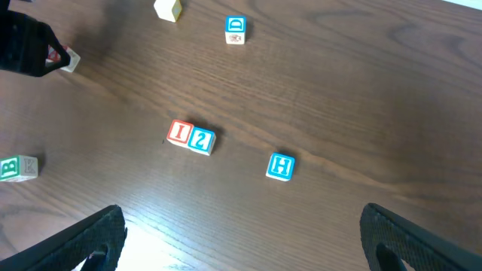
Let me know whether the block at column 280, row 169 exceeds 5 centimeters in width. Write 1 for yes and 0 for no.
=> 0
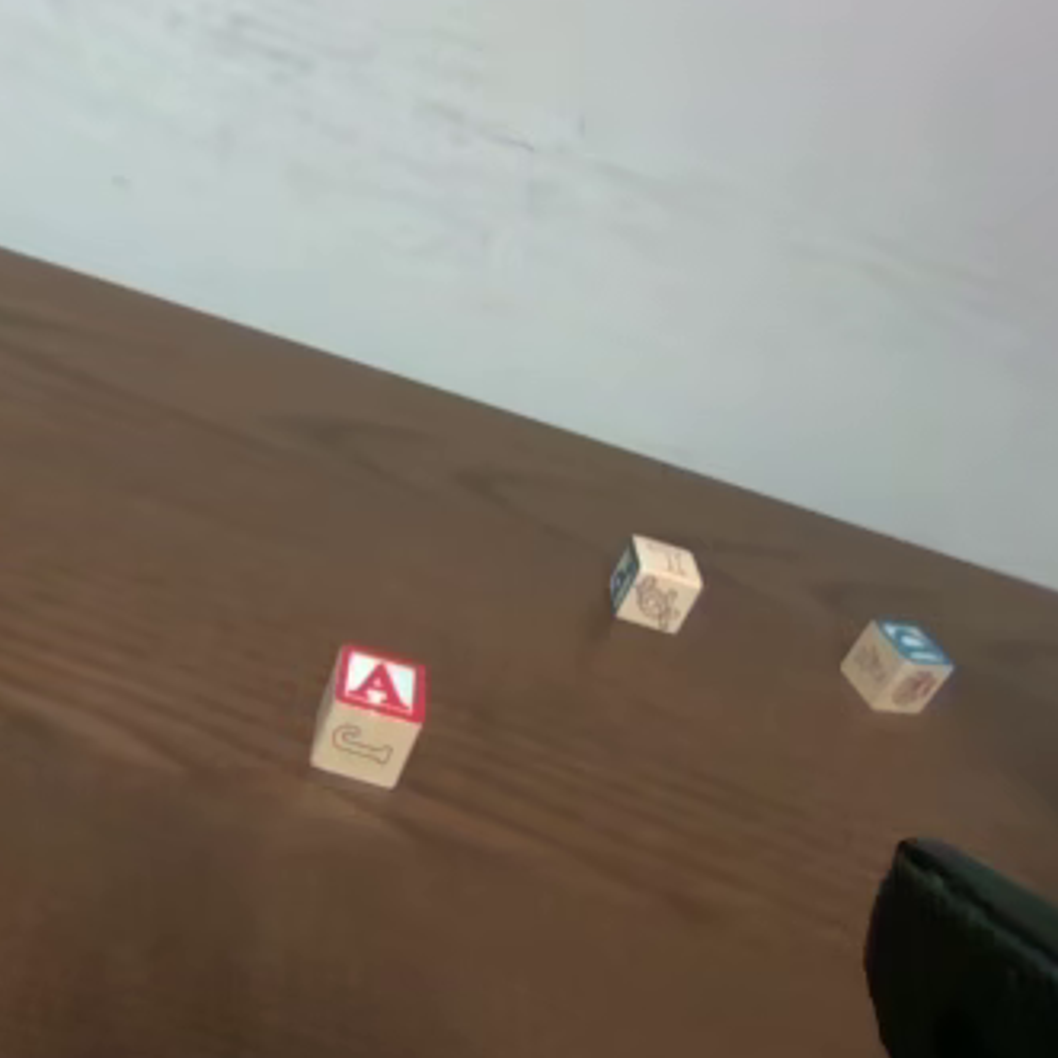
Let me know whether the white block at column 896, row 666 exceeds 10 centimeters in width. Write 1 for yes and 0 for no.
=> 0
